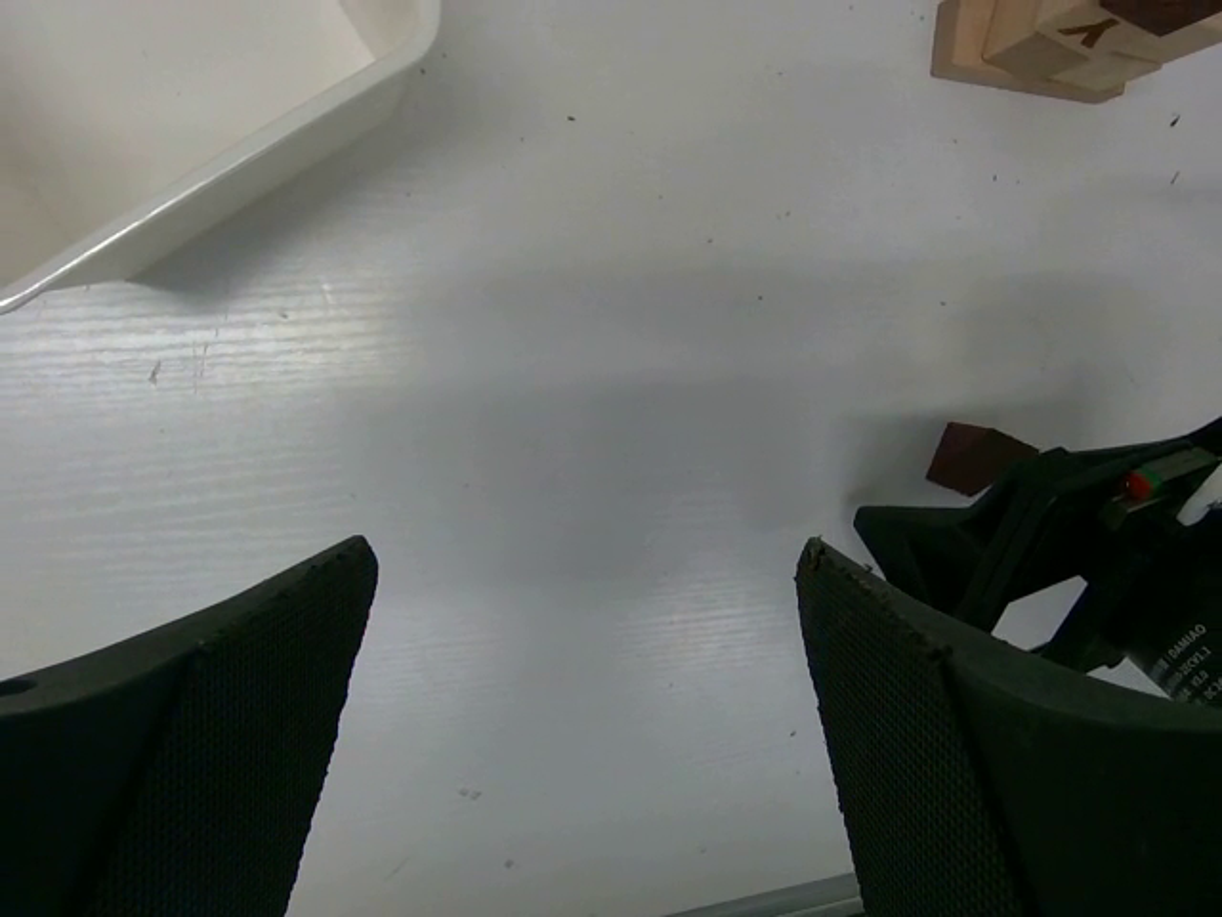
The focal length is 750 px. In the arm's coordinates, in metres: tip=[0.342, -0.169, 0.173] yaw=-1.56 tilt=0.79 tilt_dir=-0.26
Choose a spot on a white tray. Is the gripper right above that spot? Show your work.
White tray: at (155, 113)
Spot straight below the gripper: (493, 457)
Gap right in the image: about -0.114 m
Gap up in the image: about 0.121 m
Image right, in the arm's axes = (cos(yaw), sin(yaw)) = (cos(-1.56), sin(-1.56)) = (0.011, -1.000)
Image up, in the arm's axes = (-sin(yaw), cos(yaw)) = (1.000, 0.011)
Move = gap right * image right + gap up * image up = -0.114 * (0.011, -1.000) + 0.121 * (1.000, 0.011) = (0.120, 0.115) m
New position = tip + move = (0.342, -0.169) + (0.120, 0.115) = (0.462, -0.054) m
Distance to move = sqrt(0.120^2 + 0.115^2) = 0.166 m
Lined up (within 0.02 m)? 0.166 >= 0.02, so no
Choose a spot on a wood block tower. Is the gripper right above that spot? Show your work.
Wood block tower: at (1062, 48)
Spot straight below the gripper: (493, 457)
Gap right in the image: about 0.216 m
Gap up in the image: about 0.160 m
Image right, in the arm's axes = (cos(yaw), sin(yaw)) = (cos(-1.56), sin(-1.56)) = (0.011, -1.000)
Image up, in the arm's axes = (-sin(yaw), cos(yaw)) = (1.000, 0.011)
Move = gap right * image right + gap up * image up = 0.216 * (0.011, -1.000) + 0.160 * (1.000, 0.011) = (0.162, -0.214) m
New position = tip + move = (0.342, -0.169) + (0.162, -0.214) = (0.504, -0.383) m
Distance to move = sqrt(0.162^2 + (-0.214)^2) = 0.268 m
Lined up (within 0.02 m)? 0.268 >= 0.02, so no
